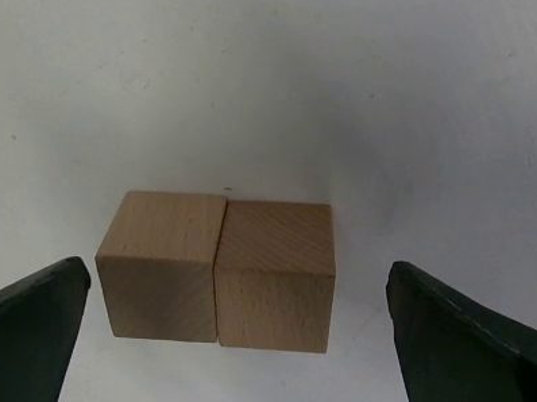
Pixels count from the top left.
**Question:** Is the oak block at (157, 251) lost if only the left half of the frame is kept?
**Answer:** no

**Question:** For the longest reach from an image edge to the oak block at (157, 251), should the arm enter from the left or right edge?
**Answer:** right

